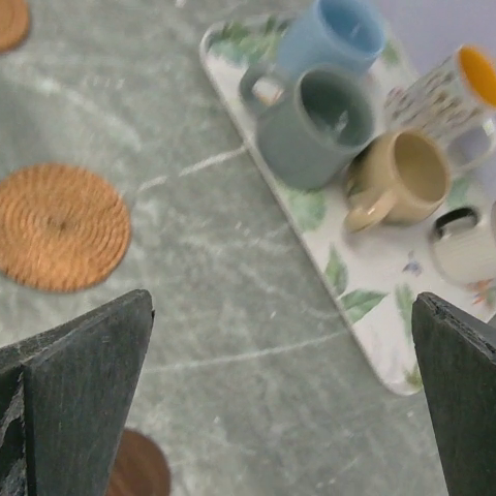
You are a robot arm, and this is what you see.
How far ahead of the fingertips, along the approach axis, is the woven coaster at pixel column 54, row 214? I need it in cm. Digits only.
16.7
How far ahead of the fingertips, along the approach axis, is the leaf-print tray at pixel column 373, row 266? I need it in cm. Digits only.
22.7
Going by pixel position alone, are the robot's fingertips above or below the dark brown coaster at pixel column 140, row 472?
Above.
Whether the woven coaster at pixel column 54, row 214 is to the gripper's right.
Nope.
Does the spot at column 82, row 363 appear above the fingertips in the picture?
Nope.
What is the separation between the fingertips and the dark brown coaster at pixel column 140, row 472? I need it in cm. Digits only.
26.8
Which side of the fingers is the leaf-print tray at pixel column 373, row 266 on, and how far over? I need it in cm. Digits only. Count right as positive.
8.9
